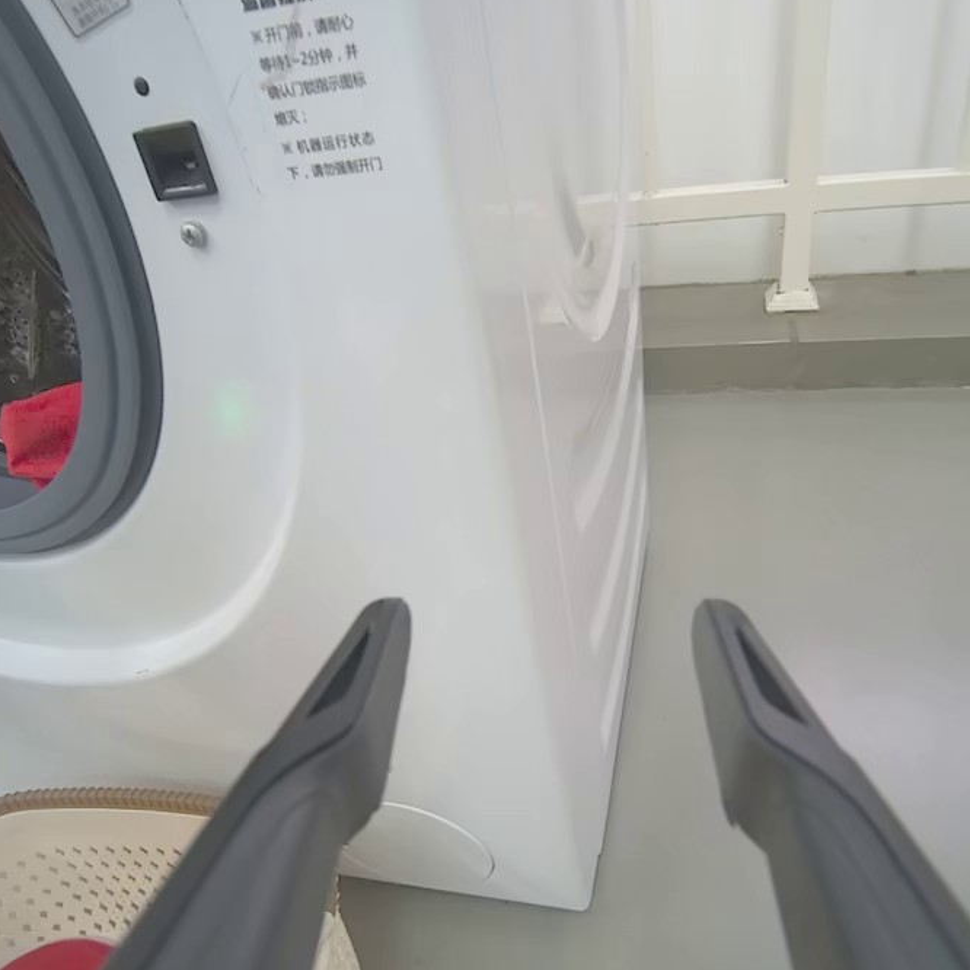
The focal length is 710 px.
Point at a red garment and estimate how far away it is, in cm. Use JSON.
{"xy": [40, 420], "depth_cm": 35.4}
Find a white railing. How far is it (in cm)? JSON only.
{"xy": [803, 194], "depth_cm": 101.9}
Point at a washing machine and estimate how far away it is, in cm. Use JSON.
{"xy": [233, 201], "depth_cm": 23.2}
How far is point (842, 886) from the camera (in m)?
0.066
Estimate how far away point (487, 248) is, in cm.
22.5
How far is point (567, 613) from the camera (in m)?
0.350
